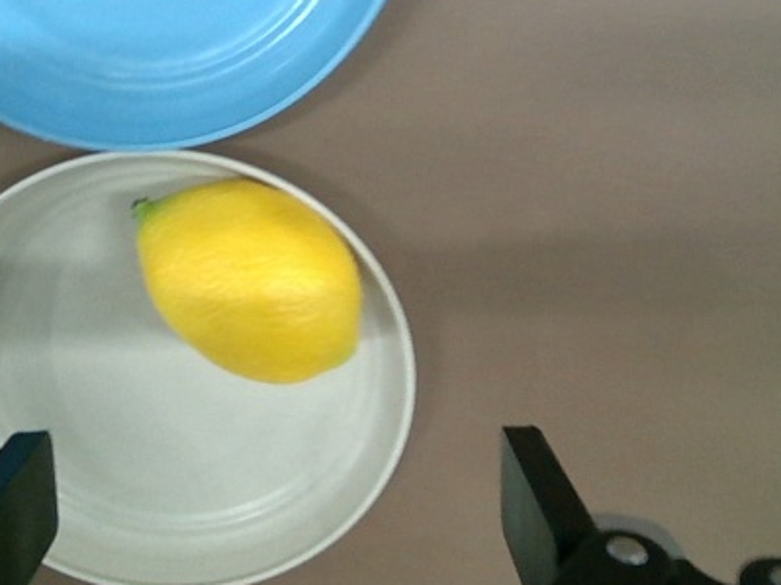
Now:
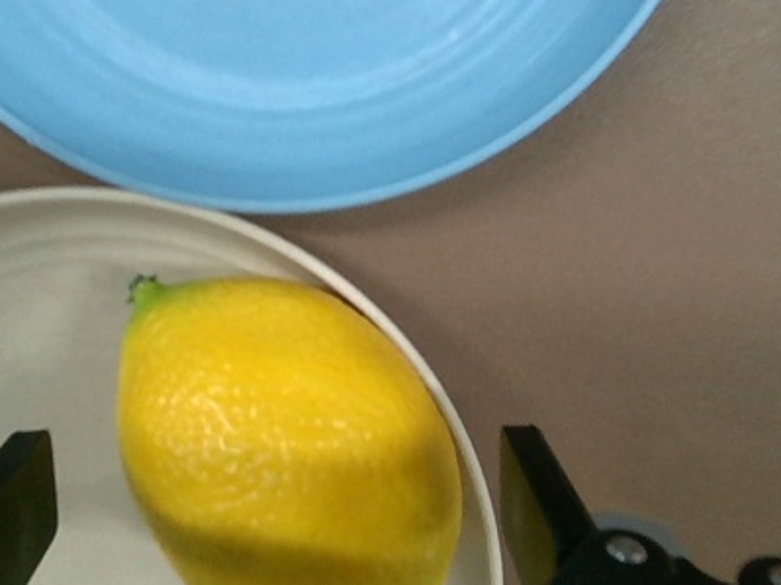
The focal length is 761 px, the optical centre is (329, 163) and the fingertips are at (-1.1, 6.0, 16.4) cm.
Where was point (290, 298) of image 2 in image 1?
[225, 194]
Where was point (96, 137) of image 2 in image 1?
[82, 123]
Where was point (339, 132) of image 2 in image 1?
[235, 78]
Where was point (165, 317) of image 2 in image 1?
[154, 224]
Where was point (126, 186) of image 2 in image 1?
[110, 149]
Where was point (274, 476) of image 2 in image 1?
[235, 295]
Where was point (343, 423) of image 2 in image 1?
[265, 258]
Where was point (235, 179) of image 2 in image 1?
[180, 125]
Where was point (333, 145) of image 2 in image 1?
[233, 89]
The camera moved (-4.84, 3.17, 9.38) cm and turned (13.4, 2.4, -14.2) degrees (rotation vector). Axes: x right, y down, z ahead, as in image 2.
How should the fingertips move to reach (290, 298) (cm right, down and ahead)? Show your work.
In image 1: (225, 194)
Lens distortion: small
Corrected for the turn = (225, 194) rotated by (-13.4, -2.4, 14.2) degrees = (161, 344)
Disparity in x = 161 - 290 = -129 px
Pixels from centre = 161 - 329 = -168 px
Depth = (focal length × move right - pixels from centre × move ahead) / disparity = (761 × (-4.84) - (-168) × 9.38) / (-129) = (-3683.24 - (-1575.84)) / (-129) = -2107.4 / (-129) = 16.3 cm
Right of the camera = (x - centre x) × depth / focal length = (290 - 329) × 16.3 / 761 = -0.8 cm
Down from the camera = (y - centre y) × depth / focal length = (298 - 163) × 16.3 / 761 = 2.9 cm
Offset = (right, down, depth) - fingertips = (-0.8, 2.9, 16.3) - (-1.1, 6.0, 16.4) = (0.3, -3.1, -0.1) cm
Between the fingers? no
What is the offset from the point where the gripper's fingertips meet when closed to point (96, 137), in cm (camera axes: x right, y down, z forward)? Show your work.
In image 1: (82, 123)
Lens distortion: small
Corrected for the turn = (82, 123) rotated by (-13.4, -2.4, 14.2) degrees = (40, 236)
Disparity in y = 236 - 137 = 99 px
Pixels from centre = 236 - 163 = 73 px
Depth = (focal length × move down - pixels from centre × move ahead) / disparity = (761 × 3.17 - 73 × 9.38) / 99 = (2412.37 - 684.74) / 99 = 1727.63 / 99 = 17.5 cm
Right of the camera = (x - centre x) × depth / focal length = (96 - 329) × 17.5 / 761 = -5.4 cm
Down from the camera = (y - centre y) × depth / focal length = (137 - 163) × 17.5 / 761 = -0.6 cm
Offset = (right, down, depth) - fingertips = (-5.4, -0.6, 17.5) - (-1.1, 6.0, 16.4) = (-4.3, -6.6, 1.1) cm
Between the fingers? no
